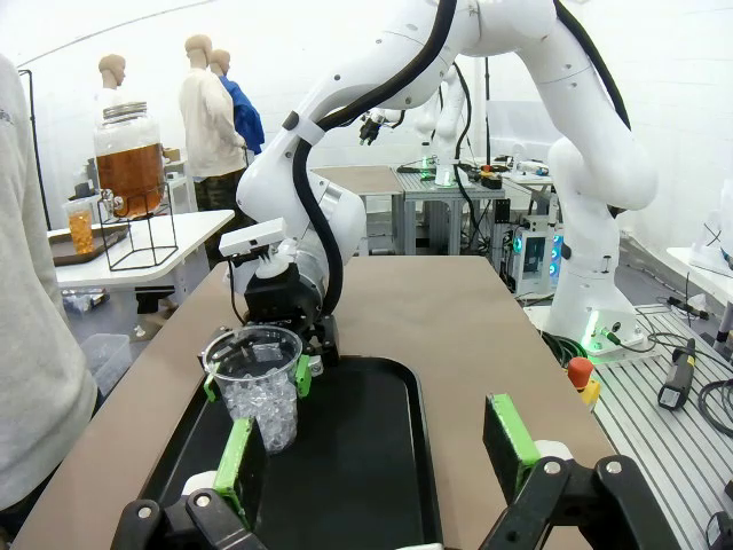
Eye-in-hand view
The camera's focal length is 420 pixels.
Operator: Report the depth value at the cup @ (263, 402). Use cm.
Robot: 36cm.
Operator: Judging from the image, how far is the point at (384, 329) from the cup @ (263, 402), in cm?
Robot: 28cm.
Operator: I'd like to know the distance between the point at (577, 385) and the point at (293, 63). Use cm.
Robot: 353cm.
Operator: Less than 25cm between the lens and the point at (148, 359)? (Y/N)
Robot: N.
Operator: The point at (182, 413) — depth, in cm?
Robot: 41cm.
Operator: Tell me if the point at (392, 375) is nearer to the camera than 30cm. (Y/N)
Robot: N.
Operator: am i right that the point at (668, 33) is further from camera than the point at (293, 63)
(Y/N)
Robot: N.
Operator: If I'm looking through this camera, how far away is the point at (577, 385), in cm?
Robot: 54cm.
